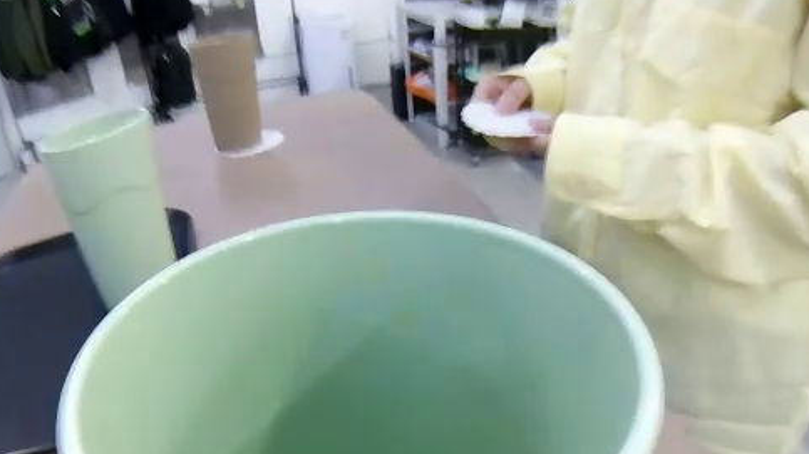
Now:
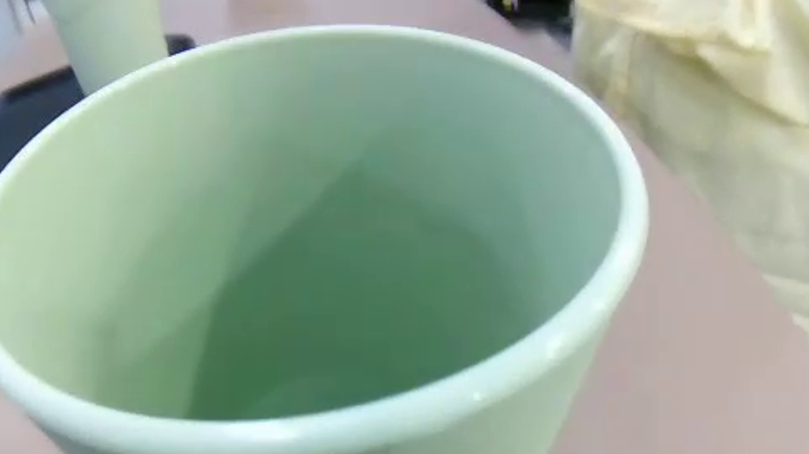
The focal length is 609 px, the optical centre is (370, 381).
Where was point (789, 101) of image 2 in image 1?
[746, 268]
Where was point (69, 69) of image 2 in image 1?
[71, 236]
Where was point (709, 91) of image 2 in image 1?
[670, 262]
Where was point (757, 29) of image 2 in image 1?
[715, 206]
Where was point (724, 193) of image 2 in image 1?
[686, 353]
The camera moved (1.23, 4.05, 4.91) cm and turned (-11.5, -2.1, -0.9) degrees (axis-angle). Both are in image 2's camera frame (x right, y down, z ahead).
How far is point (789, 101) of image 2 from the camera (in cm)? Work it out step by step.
In image 1: (746, 268)
Lens distortion: too large to triangulate
Depth by eye ≈ 35.4 cm
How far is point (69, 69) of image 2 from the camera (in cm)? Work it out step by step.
In image 1: (71, 236)
Lens distortion: too large to triangulate
Depth by eye ≈ 51.6 cm
